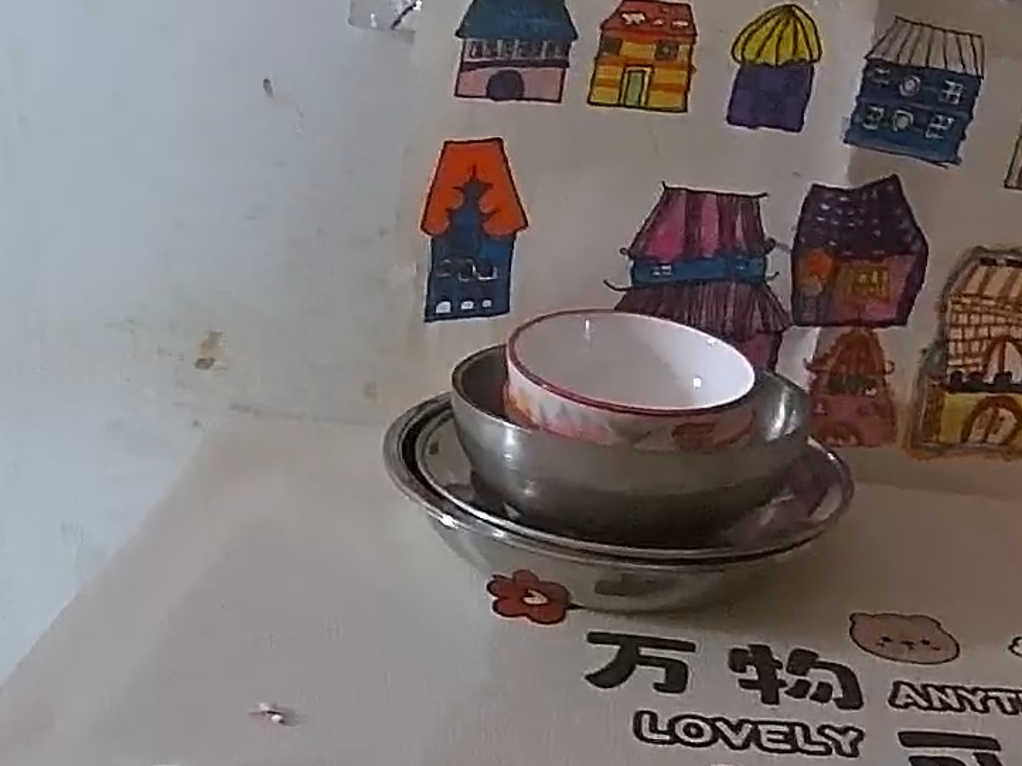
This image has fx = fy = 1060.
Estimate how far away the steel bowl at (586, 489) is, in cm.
34.5
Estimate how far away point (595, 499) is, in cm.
32.7
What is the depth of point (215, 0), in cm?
39.9
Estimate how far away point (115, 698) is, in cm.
27.5
